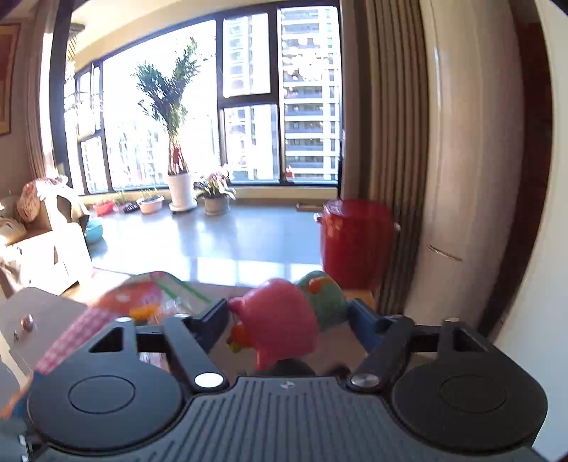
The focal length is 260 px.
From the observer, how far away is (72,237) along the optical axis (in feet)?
4.298

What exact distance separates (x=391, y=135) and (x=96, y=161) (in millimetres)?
4209

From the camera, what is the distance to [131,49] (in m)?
2.408

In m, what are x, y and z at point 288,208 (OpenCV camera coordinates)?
(-0.004, -0.330, 2.763)

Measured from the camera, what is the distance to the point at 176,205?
277.9 cm

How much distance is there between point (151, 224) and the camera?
8.327ft

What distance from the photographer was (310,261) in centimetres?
180.7

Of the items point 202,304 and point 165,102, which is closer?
point 202,304

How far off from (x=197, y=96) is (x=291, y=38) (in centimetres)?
127.4

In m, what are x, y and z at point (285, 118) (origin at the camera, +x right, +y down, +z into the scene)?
(-0.036, -1.339, 2.696)

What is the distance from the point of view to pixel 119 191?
325.3 centimetres

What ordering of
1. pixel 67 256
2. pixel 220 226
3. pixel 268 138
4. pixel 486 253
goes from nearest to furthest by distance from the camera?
1. pixel 486 253
2. pixel 67 256
3. pixel 220 226
4. pixel 268 138

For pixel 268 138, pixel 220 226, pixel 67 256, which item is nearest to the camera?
pixel 67 256

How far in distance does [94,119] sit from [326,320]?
176.82 inches

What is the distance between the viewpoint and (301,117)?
2.668 m

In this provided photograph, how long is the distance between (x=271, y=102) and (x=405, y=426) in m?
2.981

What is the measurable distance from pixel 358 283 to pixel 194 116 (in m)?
2.764

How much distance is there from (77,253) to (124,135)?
7.802 feet

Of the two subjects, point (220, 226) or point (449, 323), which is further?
point (220, 226)

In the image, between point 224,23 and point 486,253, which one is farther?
point 224,23

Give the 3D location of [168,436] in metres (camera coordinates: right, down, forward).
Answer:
(-0.023, 0.037, 0.036)

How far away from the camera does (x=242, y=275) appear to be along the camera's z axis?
5.482 feet

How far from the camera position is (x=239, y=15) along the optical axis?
2183 mm
